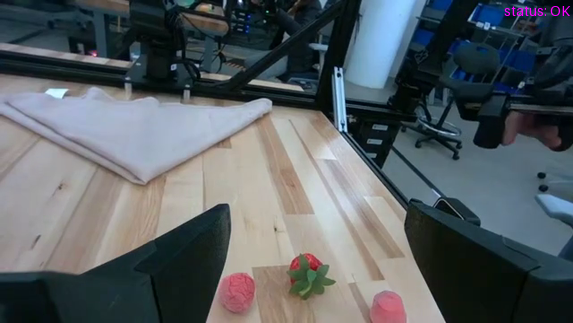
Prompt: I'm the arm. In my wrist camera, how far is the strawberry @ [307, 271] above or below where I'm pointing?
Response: 11.4 centimeters down.

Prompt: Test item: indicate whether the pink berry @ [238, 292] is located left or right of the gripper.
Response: Left.

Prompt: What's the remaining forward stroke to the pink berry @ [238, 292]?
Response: 8.0 centimeters.

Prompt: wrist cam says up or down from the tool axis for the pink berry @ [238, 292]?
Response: Down.

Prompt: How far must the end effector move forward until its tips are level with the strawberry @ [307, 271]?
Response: 10.4 centimeters.

